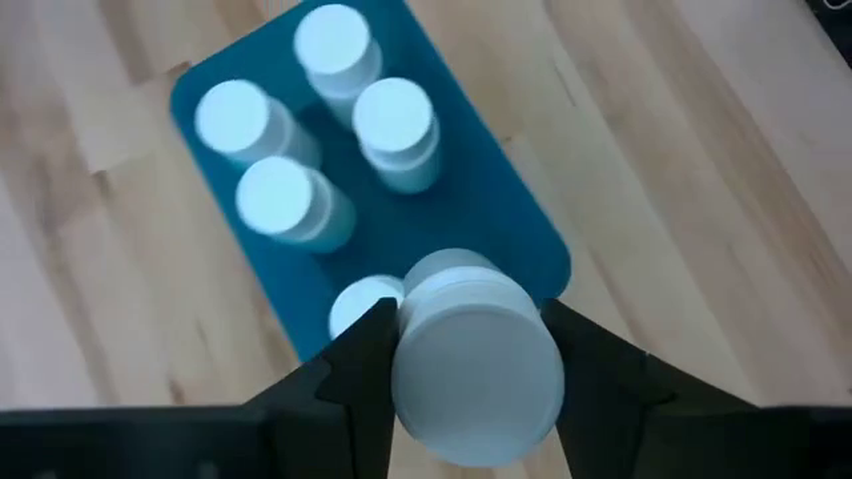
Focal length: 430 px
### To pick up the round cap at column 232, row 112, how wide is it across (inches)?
1.4 in

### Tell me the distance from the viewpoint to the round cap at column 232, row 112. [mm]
199 mm

